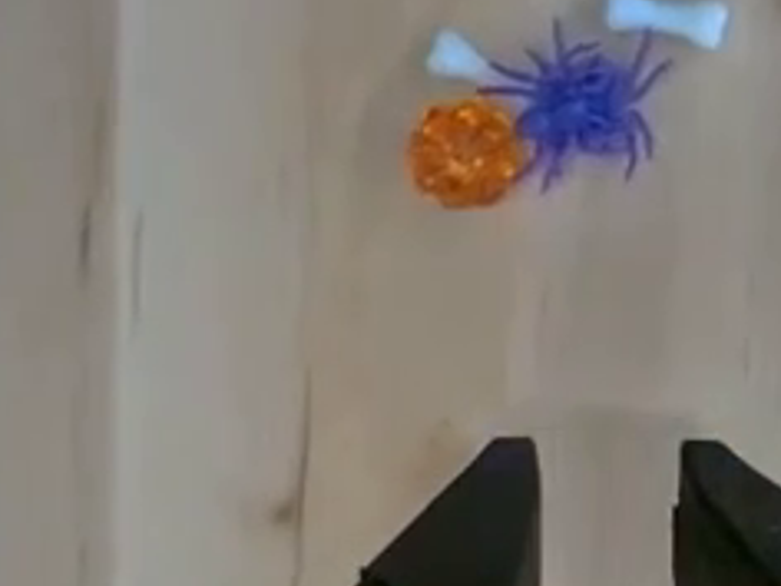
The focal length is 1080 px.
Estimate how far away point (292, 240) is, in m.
0.24
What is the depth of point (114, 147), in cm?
23.8
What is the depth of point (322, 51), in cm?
23.0
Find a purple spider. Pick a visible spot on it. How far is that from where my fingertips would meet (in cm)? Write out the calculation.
Where the fingertips would meet: pixel (627, 502), depth ~ 10.9 cm
Purple spider: pixel (584, 91), depth ~ 22.4 cm
Ahead = object depth - fingertip depth = 22.4 - 10.9 = 11.5 cm
Right of the fingertips ~ 0.2 cm
Down from the fingertips ~ -6.6 cm
Distance = sqrt(ahead**2 + right**2 + down**2) = sqrt(11.5**2 + 0.2**2 + (-6.6)**2) = 13.3 cm
